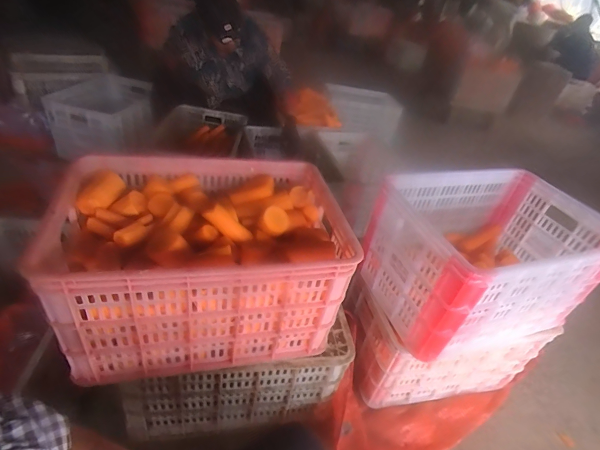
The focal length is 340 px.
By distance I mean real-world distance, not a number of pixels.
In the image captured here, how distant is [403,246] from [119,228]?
1.856ft

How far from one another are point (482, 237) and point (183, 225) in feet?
2.750

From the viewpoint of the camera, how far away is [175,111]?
1675 mm

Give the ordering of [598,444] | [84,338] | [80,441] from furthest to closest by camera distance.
[598,444], [84,338], [80,441]

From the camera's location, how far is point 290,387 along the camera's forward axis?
76.1 centimetres

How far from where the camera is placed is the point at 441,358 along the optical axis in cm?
81.7

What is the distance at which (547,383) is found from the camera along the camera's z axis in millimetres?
1059

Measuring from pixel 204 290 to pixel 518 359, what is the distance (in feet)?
2.862

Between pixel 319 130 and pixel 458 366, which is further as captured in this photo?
pixel 319 130

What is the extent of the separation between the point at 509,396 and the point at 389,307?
0.530 metres

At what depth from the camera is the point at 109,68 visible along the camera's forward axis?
2054 mm

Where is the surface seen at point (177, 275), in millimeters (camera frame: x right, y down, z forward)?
(-175, 73, 491)

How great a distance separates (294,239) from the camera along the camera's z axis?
657mm

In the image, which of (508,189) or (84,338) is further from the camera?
(508,189)

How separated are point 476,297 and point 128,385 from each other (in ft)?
2.269

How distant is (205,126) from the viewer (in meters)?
1.647

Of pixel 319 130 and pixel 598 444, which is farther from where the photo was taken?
pixel 319 130

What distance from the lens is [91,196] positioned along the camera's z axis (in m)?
0.639

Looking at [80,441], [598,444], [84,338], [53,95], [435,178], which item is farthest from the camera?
[53,95]

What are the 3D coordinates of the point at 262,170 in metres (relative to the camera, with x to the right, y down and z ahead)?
(-0.085, -0.122, 0.780)

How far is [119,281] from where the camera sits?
1.529 feet

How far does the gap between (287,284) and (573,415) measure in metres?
1.030

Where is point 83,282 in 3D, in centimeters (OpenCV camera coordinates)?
(-28.2, 7.4, 44.9)
